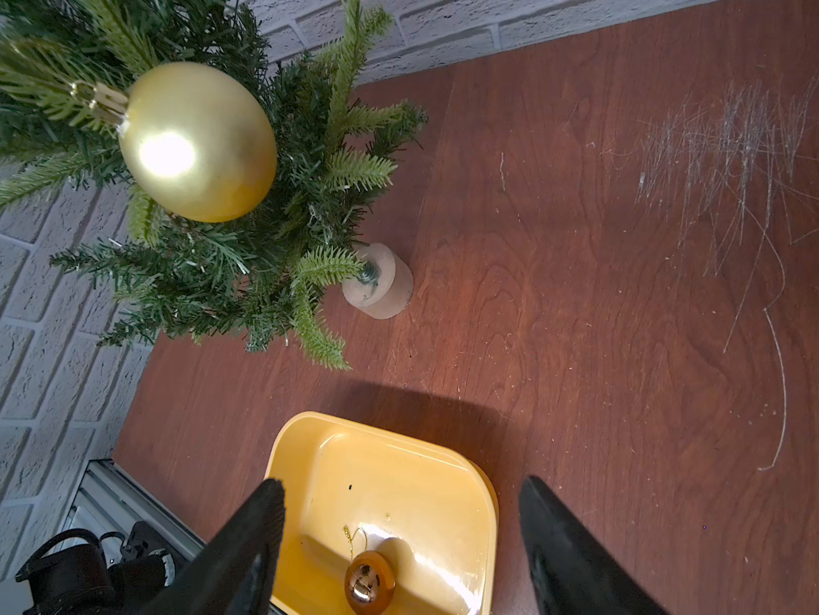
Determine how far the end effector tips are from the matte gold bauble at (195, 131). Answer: 13.5 cm.
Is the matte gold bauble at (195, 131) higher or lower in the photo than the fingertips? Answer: Higher.
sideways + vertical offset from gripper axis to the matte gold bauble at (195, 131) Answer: Left by 7.6 cm, up by 8.4 cm.
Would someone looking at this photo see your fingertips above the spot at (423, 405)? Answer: No.
